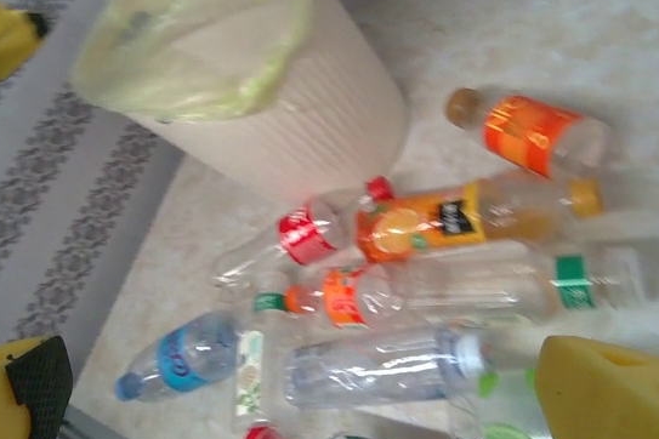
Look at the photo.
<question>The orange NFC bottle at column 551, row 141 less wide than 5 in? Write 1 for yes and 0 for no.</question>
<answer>1</answer>
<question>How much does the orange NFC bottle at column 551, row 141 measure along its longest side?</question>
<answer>5.9 in</answer>
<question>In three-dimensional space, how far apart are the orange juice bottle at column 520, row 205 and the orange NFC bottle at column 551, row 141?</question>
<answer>2.2 in</answer>
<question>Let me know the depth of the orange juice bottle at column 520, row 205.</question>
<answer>14.7 in</answer>
